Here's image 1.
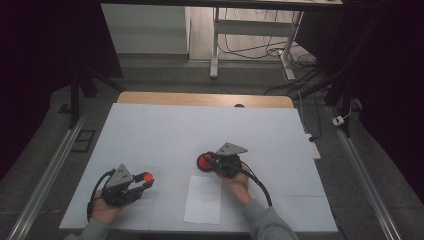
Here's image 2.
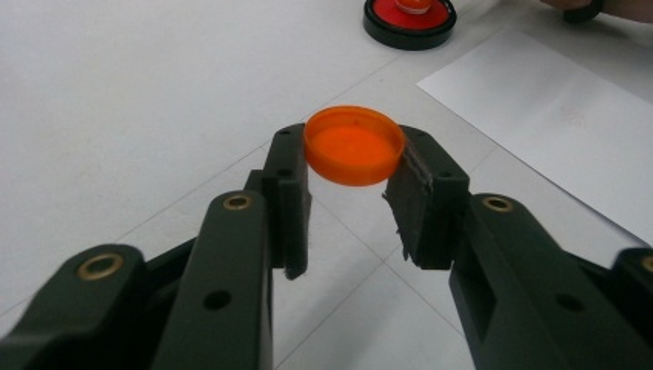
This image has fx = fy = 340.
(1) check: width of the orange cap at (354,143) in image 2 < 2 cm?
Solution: No
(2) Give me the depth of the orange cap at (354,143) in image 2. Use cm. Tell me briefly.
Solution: The orange cap at (354,143) in image 2 has a depth from the camera of 11.2 cm.
